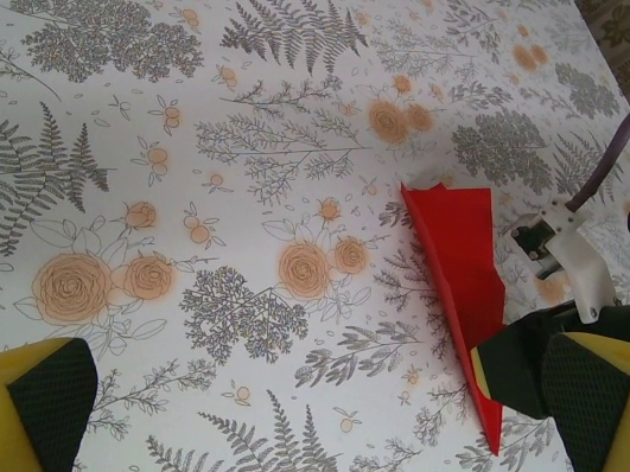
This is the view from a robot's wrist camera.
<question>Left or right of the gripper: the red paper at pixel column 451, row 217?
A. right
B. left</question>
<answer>A</answer>
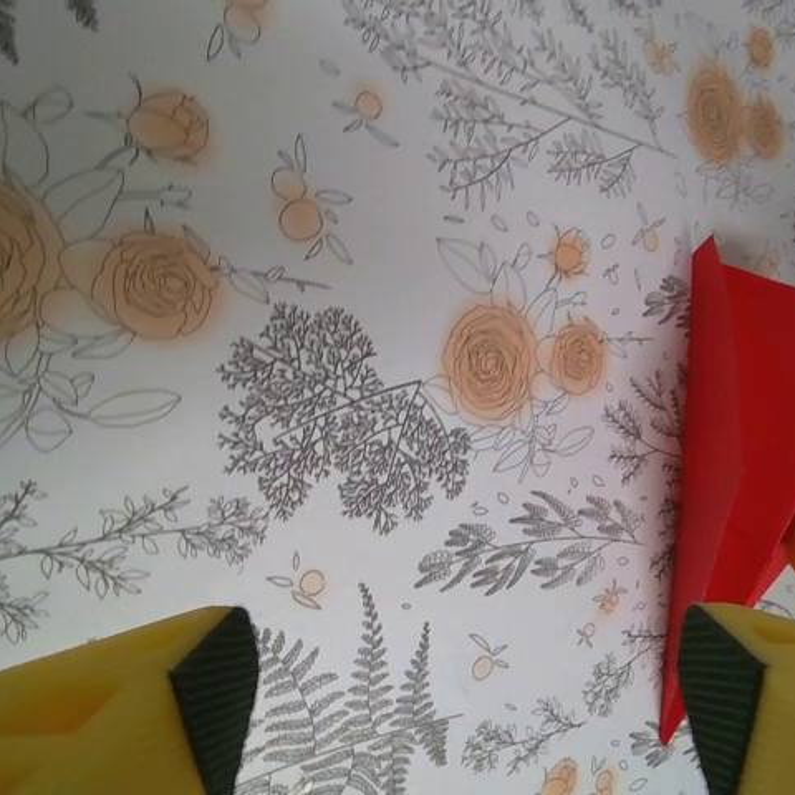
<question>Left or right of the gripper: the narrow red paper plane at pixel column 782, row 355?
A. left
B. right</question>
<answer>B</answer>
